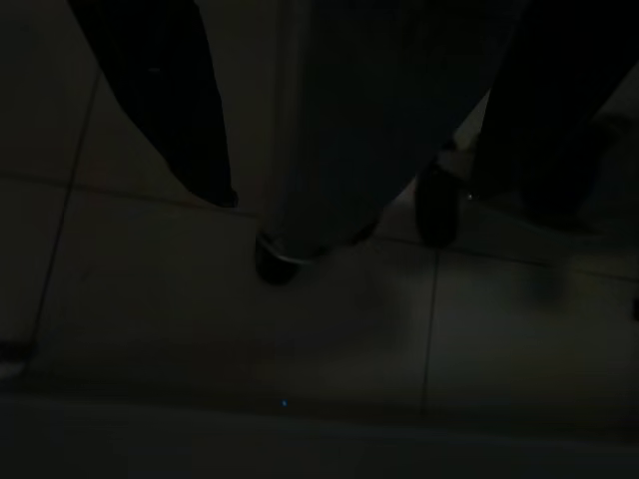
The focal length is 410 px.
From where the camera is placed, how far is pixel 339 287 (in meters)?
0.609

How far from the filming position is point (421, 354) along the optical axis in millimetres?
595

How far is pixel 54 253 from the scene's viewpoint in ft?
2.030

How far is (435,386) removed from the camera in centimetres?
59.9

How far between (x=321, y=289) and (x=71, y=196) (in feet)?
1.342

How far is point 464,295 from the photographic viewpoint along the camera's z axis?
60.7 centimetres

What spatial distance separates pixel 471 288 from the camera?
606 mm

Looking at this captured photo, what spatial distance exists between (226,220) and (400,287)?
28.2cm

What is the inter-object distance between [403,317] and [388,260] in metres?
0.088

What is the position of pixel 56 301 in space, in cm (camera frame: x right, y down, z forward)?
(-40.2, 10.2, 61.4)

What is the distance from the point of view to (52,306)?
2.023 ft

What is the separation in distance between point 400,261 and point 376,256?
0.037 meters

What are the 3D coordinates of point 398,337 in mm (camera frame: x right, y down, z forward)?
(118, 154, 606)

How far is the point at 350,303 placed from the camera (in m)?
0.609

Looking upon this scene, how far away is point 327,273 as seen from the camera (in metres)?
0.611

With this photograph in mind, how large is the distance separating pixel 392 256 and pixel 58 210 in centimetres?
51.7

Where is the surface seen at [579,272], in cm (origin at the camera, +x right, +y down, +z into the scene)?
(38.4, 5.6, 59.5)

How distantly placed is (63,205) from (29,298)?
0.510 ft
